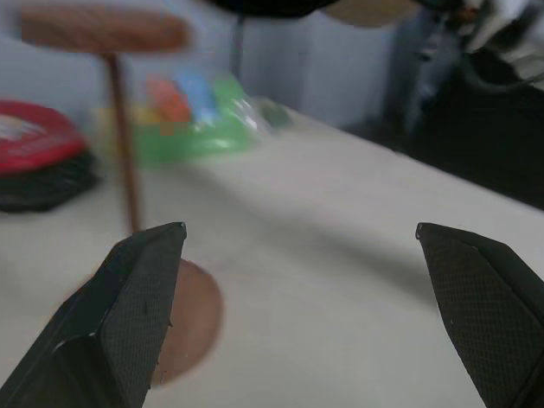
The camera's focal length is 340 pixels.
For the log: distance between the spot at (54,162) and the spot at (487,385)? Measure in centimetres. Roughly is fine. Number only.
50
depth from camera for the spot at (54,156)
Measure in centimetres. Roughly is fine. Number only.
43
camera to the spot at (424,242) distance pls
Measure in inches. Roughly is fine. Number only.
4
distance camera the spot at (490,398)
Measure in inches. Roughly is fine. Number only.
3
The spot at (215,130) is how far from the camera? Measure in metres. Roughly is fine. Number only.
0.61
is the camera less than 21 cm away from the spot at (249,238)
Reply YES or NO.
NO
